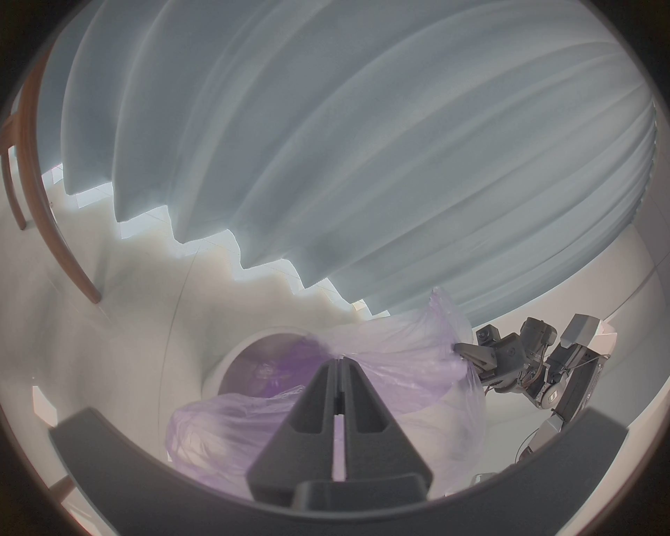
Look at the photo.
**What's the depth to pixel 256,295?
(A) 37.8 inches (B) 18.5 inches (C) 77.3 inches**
(B)

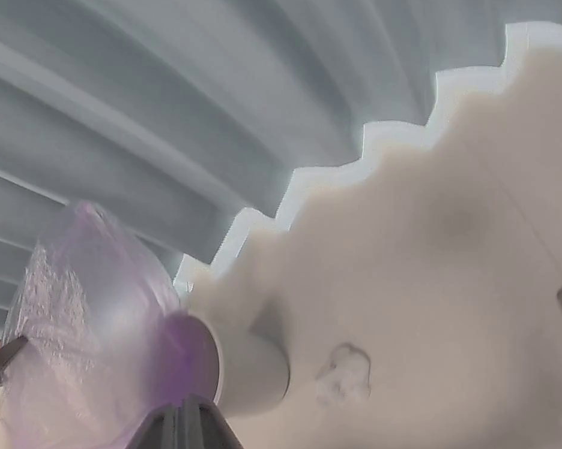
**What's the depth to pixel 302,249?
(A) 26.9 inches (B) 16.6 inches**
(A)

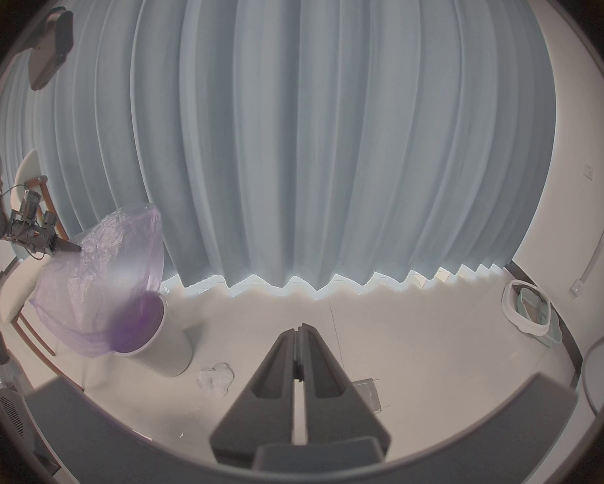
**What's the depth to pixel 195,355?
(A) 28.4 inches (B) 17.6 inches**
(B)

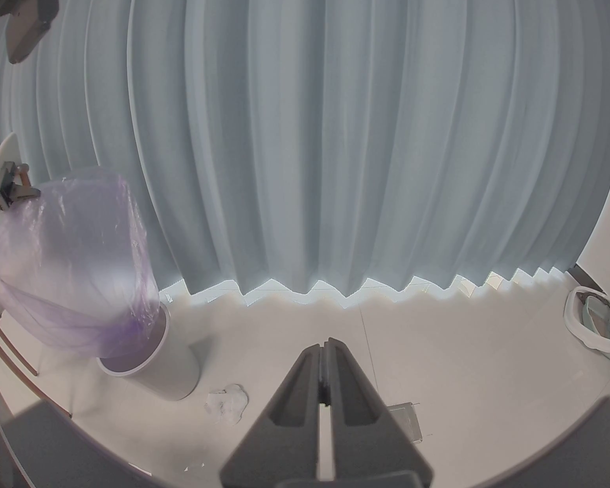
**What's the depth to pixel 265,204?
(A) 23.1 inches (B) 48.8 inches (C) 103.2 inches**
(A)

